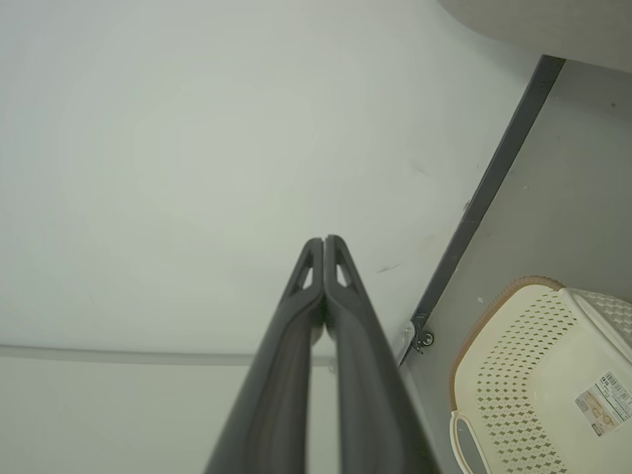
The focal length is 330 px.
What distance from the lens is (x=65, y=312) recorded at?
27.47 inches

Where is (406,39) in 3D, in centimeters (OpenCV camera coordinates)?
(12.9, -28.3, 46.1)

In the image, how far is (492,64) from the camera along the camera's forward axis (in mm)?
497

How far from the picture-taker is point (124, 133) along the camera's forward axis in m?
0.491

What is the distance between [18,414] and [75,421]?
0.382 feet

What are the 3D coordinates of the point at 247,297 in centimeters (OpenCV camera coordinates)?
(-15.5, 13.9, 73.8)

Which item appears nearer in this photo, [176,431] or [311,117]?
[311,117]

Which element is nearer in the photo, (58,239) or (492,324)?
(492,324)

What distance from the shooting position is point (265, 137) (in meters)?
0.526

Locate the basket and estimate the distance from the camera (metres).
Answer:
(571, 381), 0.457 metres

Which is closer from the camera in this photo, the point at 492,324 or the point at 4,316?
the point at 492,324

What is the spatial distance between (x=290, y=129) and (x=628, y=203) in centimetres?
47.4

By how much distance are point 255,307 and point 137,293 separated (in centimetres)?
25.5

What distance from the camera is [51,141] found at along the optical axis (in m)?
0.481

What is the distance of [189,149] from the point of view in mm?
521

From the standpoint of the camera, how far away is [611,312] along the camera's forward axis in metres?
0.335

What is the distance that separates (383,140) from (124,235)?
502 mm

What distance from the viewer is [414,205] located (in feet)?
2.102
